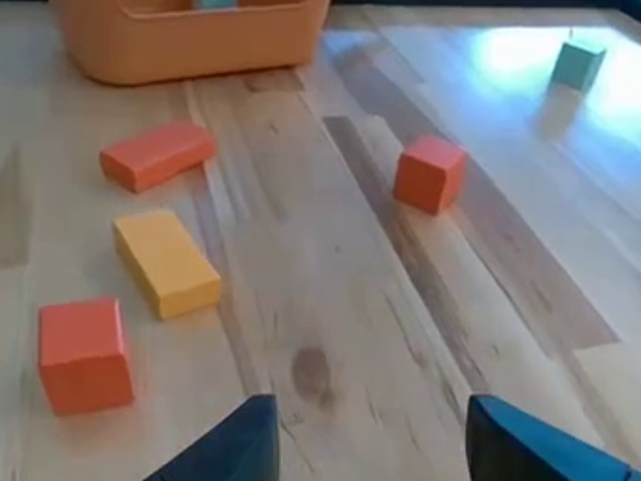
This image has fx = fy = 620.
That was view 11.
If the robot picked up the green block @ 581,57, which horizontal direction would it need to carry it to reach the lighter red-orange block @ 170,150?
Left.
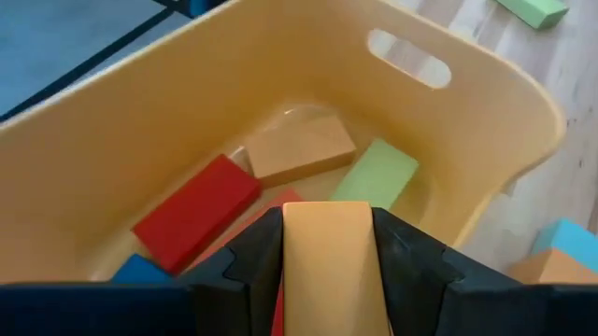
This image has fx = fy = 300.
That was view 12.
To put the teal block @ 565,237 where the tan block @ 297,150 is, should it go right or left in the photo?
Left.
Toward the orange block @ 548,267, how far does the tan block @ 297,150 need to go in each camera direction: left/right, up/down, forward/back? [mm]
Right: 109 mm, then down: 53 mm, then back: 41 mm.
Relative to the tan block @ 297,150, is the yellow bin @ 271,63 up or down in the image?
Up.
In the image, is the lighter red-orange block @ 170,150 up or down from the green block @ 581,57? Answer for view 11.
Down.
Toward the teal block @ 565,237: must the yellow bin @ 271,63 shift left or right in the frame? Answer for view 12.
Right.
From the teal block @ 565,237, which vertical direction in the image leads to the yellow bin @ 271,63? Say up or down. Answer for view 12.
Up.
